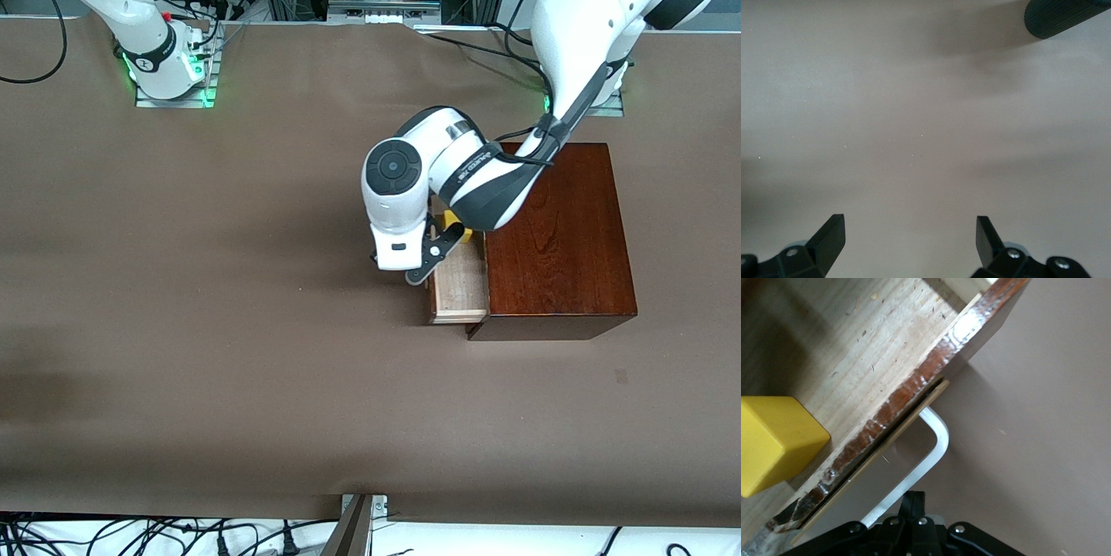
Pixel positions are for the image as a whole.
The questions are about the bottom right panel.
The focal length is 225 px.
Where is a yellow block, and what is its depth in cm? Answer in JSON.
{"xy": [775, 443], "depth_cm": 15.0}
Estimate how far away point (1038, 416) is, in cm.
29.0
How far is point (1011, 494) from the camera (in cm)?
30.6
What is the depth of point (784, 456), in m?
0.155
